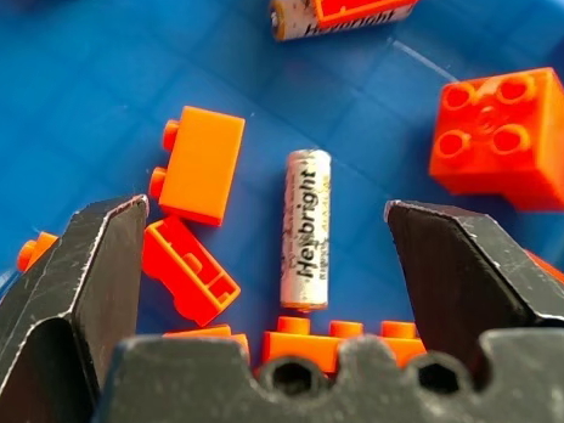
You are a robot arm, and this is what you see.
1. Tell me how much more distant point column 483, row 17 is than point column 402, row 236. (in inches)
~3.4 inches.
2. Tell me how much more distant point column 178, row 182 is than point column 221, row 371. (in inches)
~3.6 inches.
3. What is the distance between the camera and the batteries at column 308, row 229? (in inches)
~6.1 inches.
